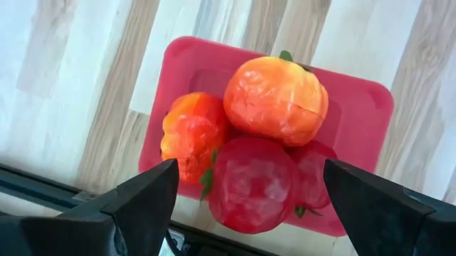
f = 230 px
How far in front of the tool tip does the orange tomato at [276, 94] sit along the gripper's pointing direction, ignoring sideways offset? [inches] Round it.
2 in
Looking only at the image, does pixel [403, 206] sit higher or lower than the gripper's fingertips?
lower
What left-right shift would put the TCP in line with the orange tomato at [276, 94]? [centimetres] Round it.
2 cm to the right
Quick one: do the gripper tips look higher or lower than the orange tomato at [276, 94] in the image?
lower
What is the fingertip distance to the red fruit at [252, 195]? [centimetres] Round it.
3 cm
